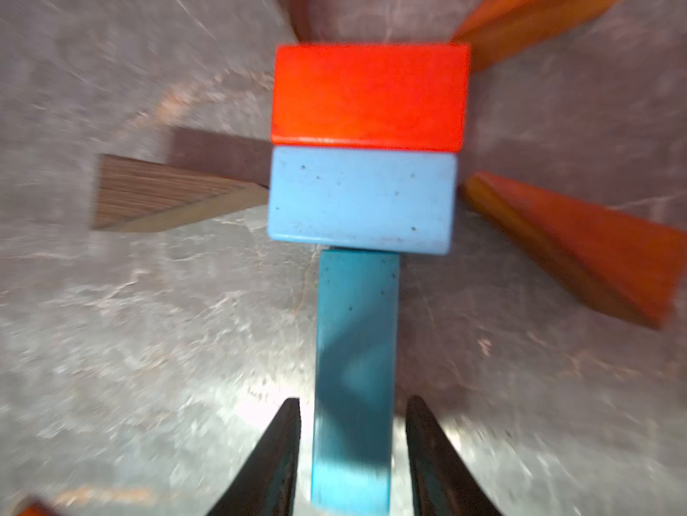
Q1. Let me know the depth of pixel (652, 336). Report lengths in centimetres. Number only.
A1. 10.2

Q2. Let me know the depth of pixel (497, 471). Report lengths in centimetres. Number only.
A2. 11.2

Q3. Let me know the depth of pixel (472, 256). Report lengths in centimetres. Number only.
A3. 11.1

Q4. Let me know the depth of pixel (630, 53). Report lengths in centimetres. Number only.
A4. 10.0

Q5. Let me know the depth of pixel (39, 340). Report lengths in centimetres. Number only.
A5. 14.5

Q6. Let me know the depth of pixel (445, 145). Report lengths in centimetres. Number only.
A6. 8.4

